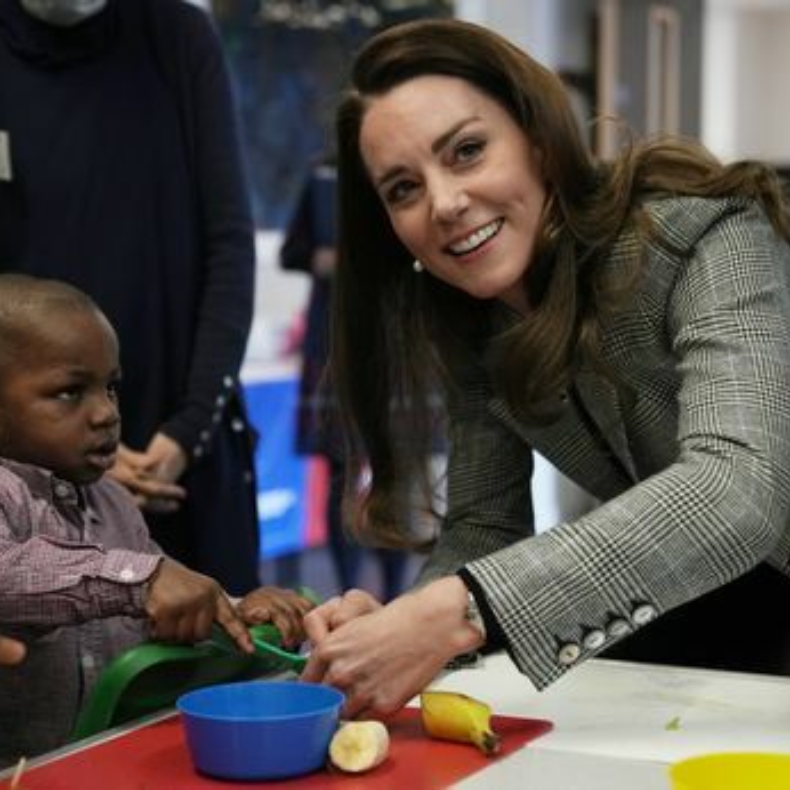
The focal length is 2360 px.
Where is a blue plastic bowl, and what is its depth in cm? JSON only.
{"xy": [259, 727], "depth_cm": 186.3}
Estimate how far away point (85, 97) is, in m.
2.708
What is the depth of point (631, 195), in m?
2.294
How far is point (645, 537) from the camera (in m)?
1.999
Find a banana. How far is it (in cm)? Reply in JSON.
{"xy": [457, 720], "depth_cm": 195.8}
